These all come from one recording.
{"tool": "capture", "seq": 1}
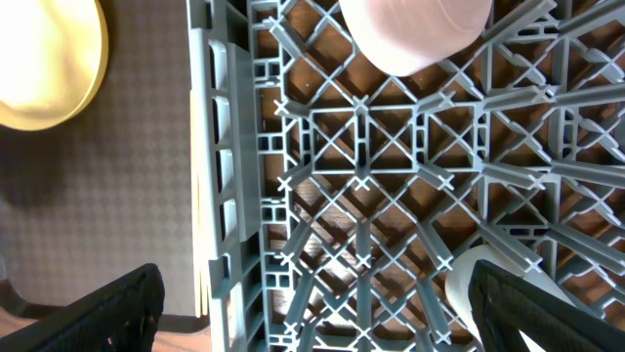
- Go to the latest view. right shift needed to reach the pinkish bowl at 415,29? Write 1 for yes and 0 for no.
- 1
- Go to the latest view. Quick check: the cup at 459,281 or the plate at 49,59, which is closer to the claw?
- The cup.
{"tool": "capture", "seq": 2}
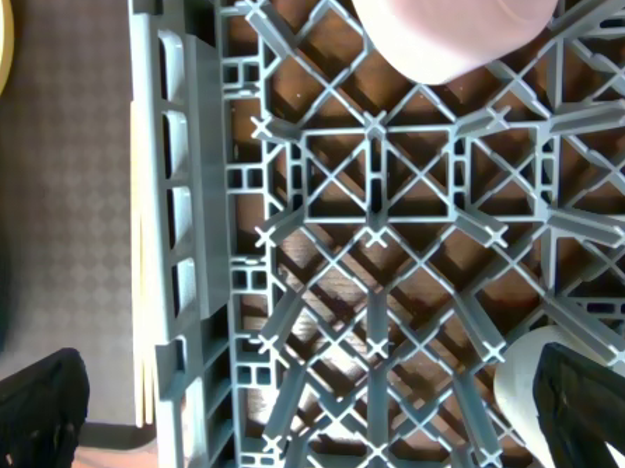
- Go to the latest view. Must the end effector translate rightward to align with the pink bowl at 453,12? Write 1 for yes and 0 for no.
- 1
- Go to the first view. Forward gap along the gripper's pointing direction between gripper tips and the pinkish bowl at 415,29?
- 12.8 cm.
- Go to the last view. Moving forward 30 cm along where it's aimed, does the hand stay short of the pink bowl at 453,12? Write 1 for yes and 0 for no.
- 0
